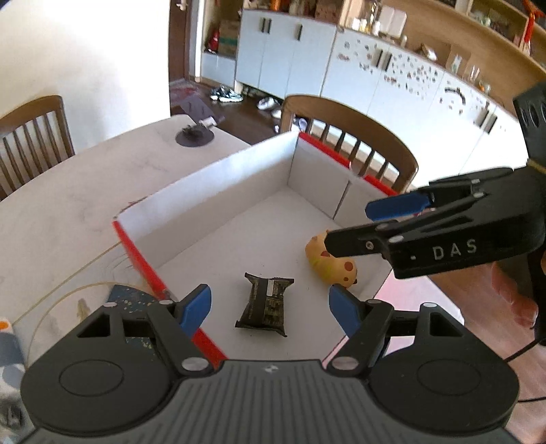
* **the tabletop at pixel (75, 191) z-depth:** 360 mm
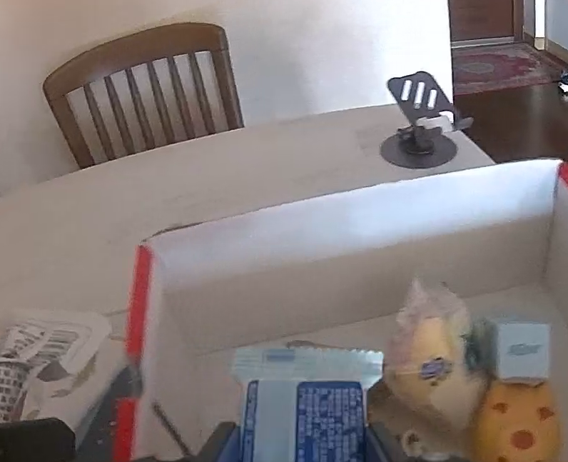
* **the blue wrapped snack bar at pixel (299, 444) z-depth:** 131 mm
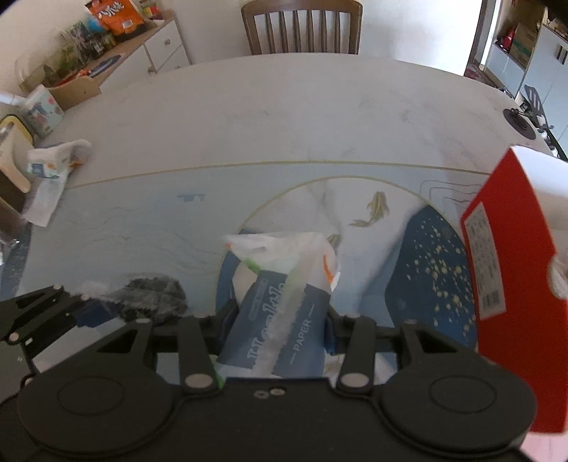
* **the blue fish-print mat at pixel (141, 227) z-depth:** 267 mm
